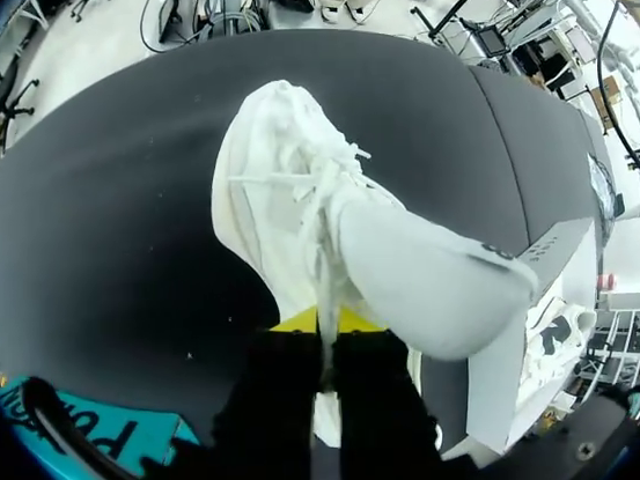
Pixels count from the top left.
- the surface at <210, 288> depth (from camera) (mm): 201
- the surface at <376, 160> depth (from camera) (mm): 243
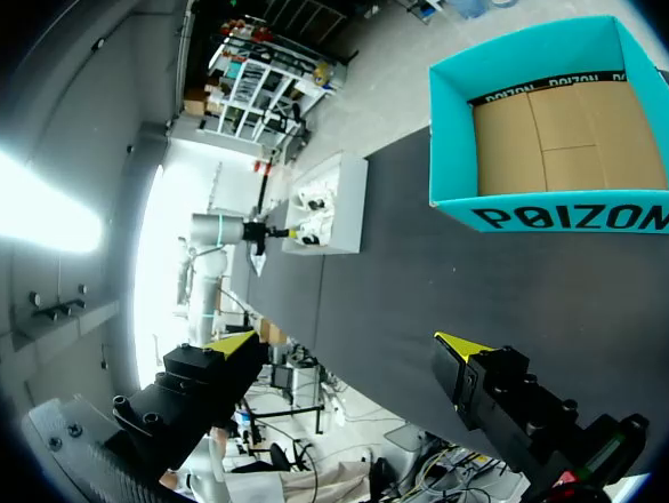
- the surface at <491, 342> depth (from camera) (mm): 325
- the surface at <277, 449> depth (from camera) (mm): 1960
